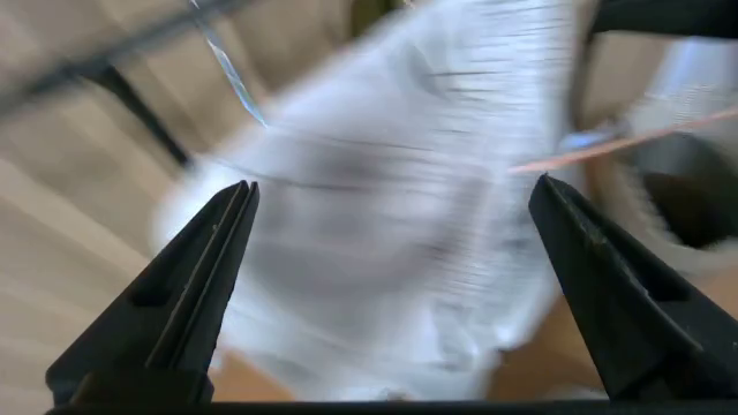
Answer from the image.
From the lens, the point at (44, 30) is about 48.3 cm away.
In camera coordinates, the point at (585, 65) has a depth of 99.4 cm.
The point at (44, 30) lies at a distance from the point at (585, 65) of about 114.4 cm.
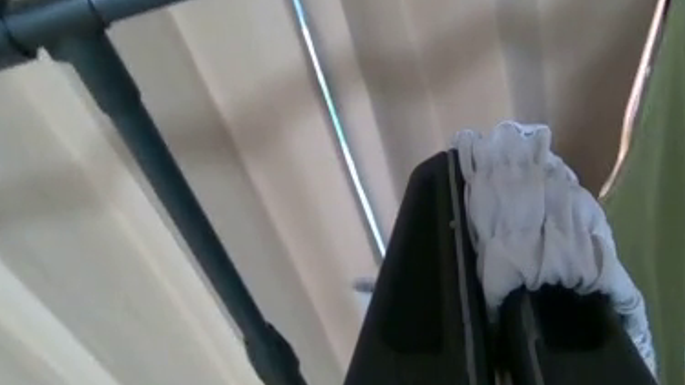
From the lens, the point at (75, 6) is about 30.3 cm away.
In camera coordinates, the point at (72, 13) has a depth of 30.5 cm.
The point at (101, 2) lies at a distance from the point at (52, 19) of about 2.4 cm.
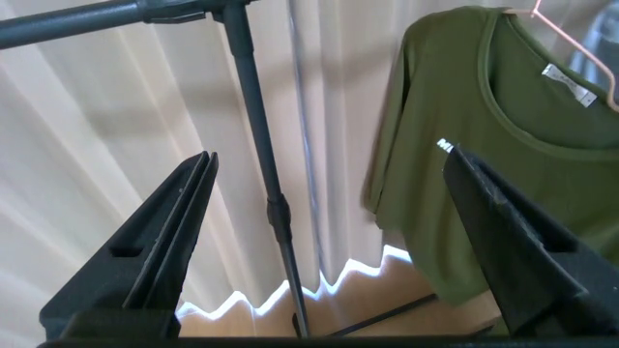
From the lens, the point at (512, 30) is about 33.8 cm away.
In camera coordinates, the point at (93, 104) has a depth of 48.4 cm.
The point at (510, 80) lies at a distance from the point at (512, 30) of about 5.6 cm.
